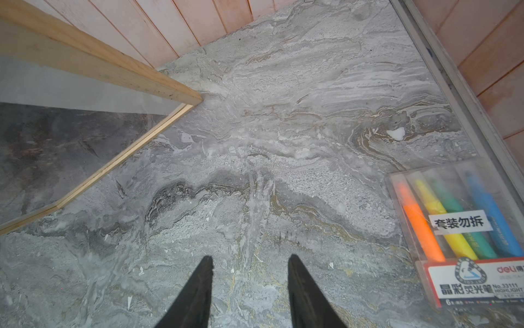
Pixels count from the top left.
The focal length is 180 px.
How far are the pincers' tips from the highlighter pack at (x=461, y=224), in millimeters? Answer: 256 mm
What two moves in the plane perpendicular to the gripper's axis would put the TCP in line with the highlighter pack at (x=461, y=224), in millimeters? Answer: 234 mm to the right; 61 mm down
